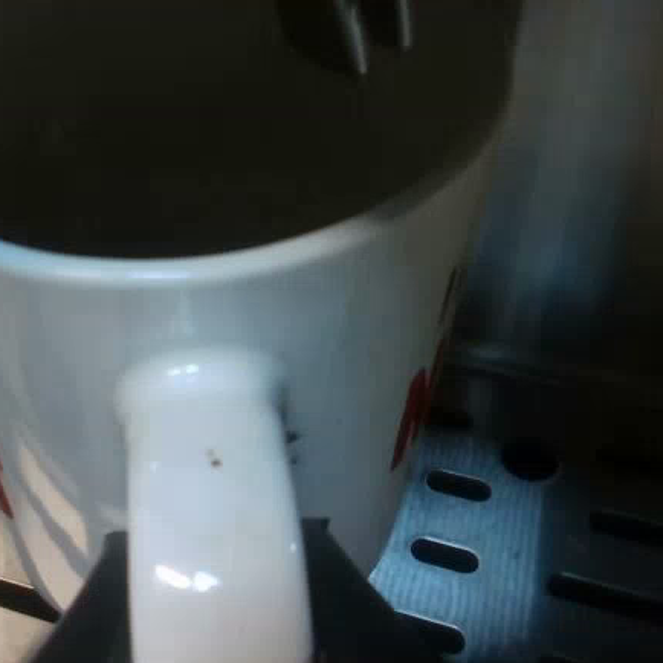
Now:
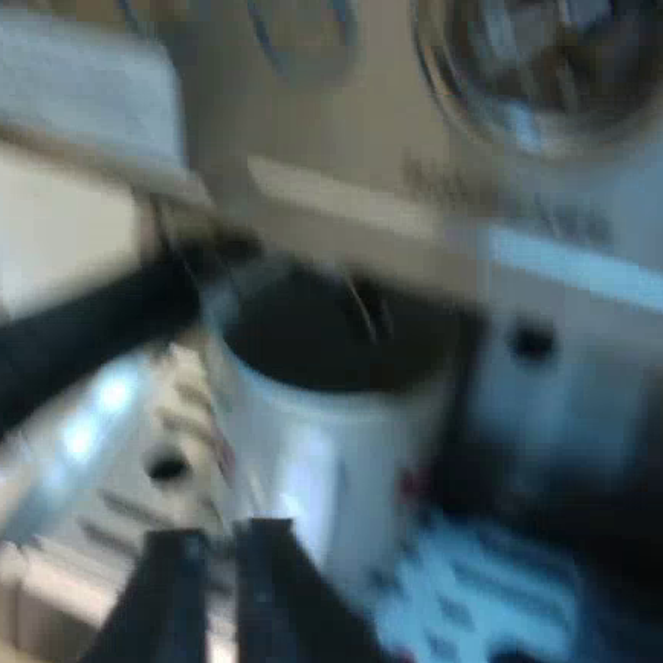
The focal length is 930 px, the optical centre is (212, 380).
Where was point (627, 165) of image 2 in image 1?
out of view
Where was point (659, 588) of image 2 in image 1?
out of view
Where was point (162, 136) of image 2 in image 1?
out of view
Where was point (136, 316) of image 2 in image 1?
out of view
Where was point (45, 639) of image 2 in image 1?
out of view
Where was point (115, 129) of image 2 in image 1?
out of view
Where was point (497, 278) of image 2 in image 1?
out of view
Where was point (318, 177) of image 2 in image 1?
out of view
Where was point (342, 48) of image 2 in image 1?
out of view
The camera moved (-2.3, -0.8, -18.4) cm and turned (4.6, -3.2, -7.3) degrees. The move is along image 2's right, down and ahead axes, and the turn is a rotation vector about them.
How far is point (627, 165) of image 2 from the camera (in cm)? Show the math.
Match in image 1: out of view, so can't triangulate
Estimated depth ≈ 16.0 cm
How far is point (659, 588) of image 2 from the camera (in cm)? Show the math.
Match in image 1: out of view, so can't triangulate
Estimated depth ≈ 34.4 cm
